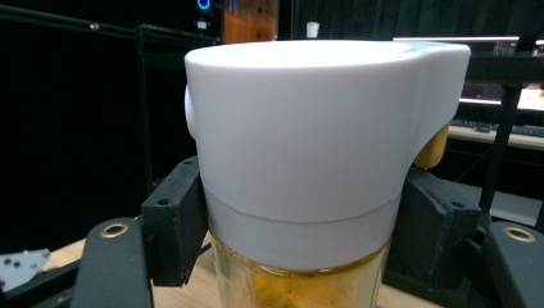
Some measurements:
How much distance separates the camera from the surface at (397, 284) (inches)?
Estimated at 13.5 inches.
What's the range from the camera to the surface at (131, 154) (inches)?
43.8 inches, roughly.
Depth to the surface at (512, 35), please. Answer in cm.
Estimated at 133.8 centimetres.
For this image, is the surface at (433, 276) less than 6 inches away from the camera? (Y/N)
Y
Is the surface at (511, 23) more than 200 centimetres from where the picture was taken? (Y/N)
N
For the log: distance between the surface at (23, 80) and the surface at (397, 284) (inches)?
roughly 41.1 inches
